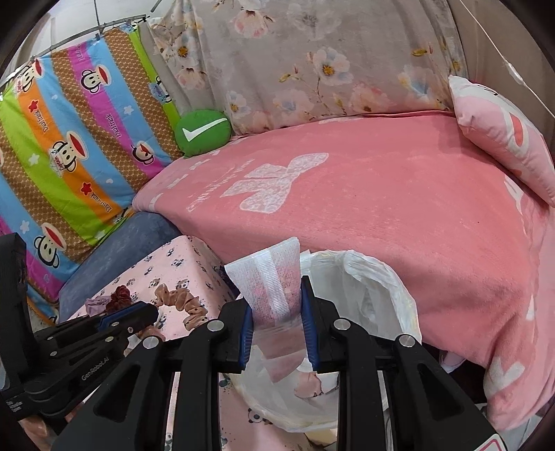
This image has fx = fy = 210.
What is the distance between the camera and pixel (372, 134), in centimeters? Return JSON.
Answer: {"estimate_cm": 55.1}
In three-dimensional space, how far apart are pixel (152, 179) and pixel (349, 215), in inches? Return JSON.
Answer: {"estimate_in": 44.4}
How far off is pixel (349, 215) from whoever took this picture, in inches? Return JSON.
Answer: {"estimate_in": 13.0}
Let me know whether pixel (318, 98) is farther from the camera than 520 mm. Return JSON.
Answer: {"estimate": true}
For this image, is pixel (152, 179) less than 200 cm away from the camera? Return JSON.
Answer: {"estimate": true}
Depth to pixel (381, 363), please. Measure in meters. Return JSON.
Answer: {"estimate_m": 0.063}
